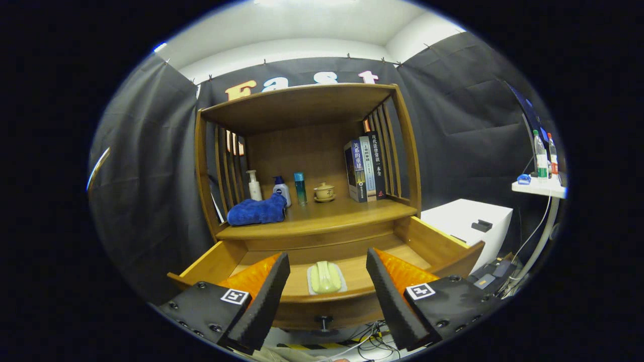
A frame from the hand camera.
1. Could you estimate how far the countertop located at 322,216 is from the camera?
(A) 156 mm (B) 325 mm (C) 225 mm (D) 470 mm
D
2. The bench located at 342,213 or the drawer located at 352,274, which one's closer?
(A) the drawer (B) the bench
A
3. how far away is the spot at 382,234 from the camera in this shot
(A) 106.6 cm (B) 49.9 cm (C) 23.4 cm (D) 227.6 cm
B
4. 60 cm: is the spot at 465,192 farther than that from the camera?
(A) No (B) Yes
B
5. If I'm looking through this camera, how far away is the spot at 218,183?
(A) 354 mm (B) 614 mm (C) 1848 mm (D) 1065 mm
D
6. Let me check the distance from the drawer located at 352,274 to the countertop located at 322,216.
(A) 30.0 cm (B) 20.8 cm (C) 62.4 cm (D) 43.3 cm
B
